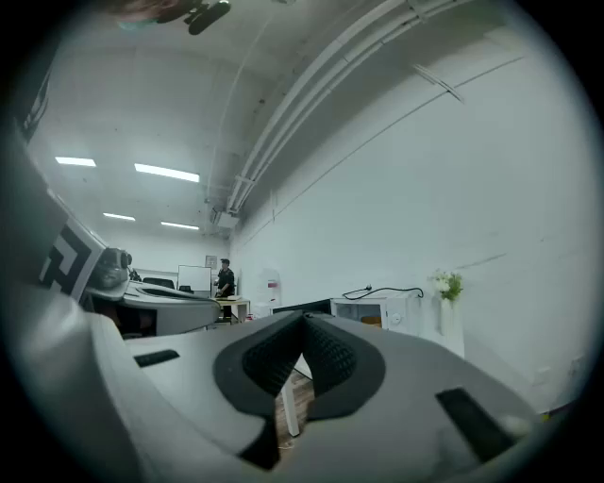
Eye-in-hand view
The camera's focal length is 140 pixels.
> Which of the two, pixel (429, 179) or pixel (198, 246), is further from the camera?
Pixel (198, 246)
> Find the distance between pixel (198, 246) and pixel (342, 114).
Approx. 6.62 m
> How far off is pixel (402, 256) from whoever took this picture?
Approx. 0.80 m
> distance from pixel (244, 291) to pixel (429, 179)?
Approx. 4.15 m
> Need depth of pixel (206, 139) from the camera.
Approx. 2.22 m
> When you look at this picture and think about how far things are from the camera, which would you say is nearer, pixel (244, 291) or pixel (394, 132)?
Pixel (394, 132)
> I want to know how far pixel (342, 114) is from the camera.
Approx. 1.34 m
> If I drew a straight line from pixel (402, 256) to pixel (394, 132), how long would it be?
Approx. 0.97 m
